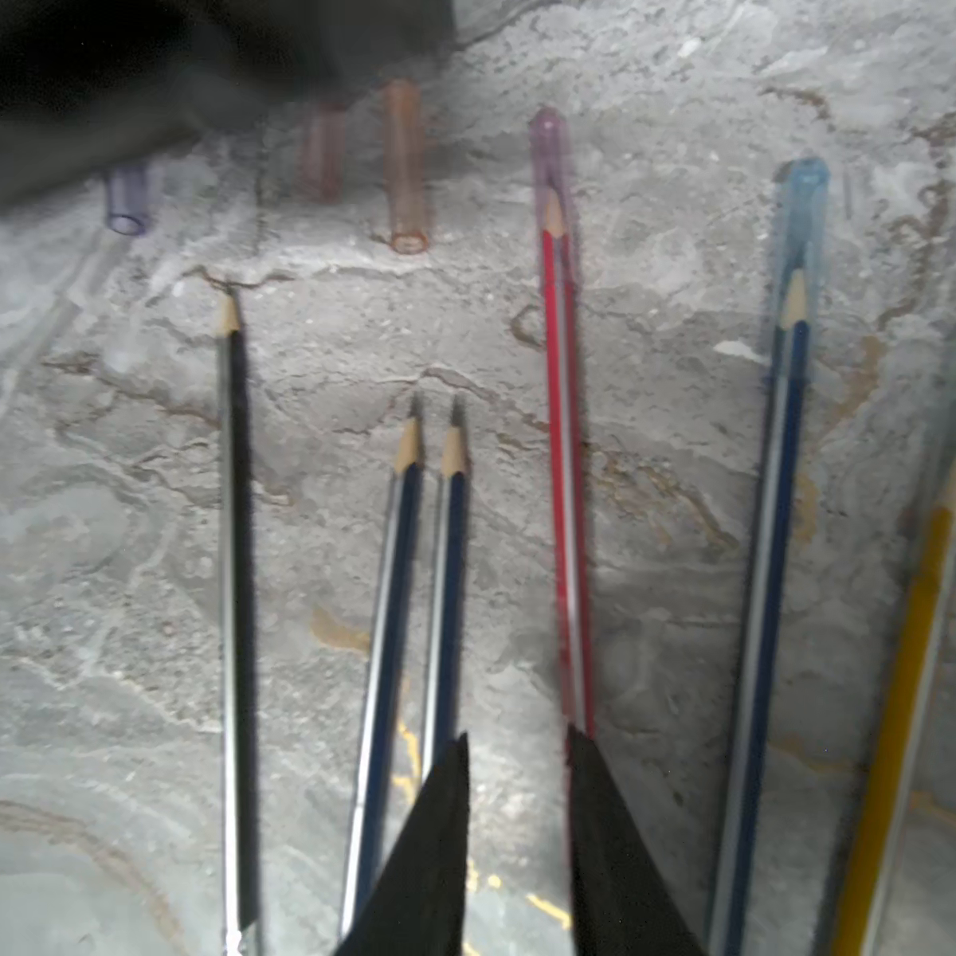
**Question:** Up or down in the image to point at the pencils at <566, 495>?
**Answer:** Up.

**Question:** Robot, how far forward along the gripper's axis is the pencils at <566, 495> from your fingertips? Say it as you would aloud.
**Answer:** Five centimetres.

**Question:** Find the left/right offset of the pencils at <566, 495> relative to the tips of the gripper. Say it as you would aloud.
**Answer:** One centimetre right.

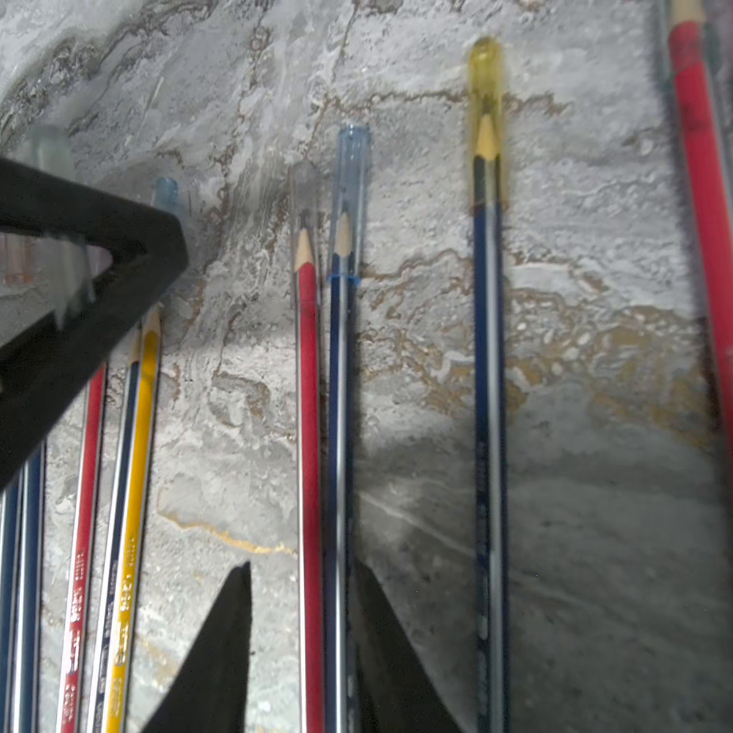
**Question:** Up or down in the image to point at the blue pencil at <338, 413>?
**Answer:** Up.

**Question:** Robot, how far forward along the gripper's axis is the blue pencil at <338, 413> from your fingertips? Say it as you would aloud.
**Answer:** Four centimetres.

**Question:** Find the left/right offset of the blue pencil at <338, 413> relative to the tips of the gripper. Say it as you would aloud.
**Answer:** One centimetre right.

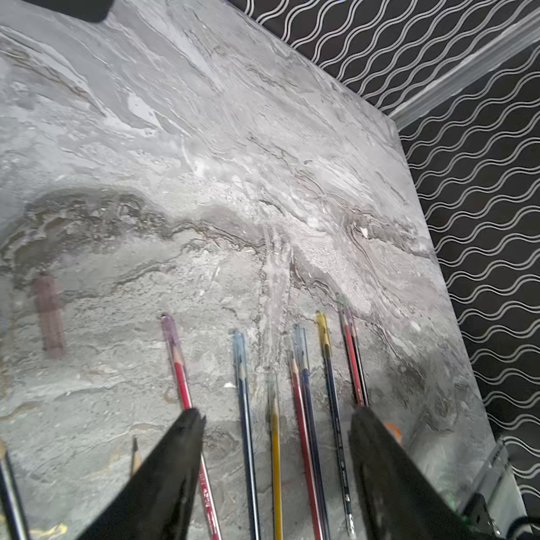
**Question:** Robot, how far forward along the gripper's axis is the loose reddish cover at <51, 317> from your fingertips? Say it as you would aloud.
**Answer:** Nine centimetres.

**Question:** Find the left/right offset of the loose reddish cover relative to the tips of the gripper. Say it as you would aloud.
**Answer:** Fourteen centimetres left.

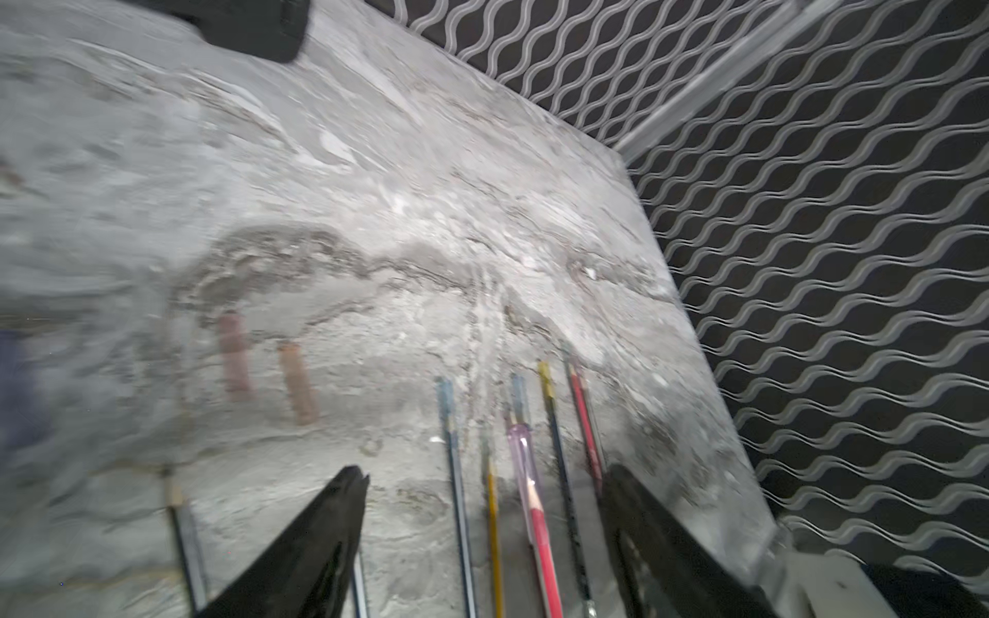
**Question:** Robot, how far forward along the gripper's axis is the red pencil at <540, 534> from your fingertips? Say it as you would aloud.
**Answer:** Ten centimetres.

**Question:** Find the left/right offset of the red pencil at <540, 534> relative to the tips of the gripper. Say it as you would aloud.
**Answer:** Four centimetres right.

